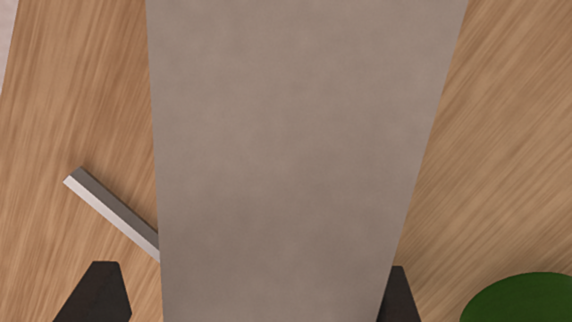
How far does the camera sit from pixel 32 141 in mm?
133

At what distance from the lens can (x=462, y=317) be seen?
0.488 feet

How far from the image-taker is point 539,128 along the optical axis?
4.57 inches

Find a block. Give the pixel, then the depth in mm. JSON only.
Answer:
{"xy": [289, 149], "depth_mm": 70}

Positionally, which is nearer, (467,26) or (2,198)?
(467,26)

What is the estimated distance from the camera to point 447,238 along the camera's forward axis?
13.6 cm

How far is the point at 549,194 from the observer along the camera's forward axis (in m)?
0.12

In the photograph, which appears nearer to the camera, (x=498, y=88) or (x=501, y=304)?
(x=498, y=88)

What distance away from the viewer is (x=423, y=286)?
14.6 cm

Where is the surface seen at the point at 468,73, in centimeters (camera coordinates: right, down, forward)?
(5.2, -2.5, 11.1)

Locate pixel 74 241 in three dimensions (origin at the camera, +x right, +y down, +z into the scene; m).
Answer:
(-0.083, 0.032, 0.151)

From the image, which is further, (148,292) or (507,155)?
(148,292)

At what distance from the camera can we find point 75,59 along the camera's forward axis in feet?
0.39

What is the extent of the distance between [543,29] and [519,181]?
0.153 feet

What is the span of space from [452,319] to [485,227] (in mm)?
44

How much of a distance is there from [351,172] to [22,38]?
0.361 ft

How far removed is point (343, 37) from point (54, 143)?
0.12 m

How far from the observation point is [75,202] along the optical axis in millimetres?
143
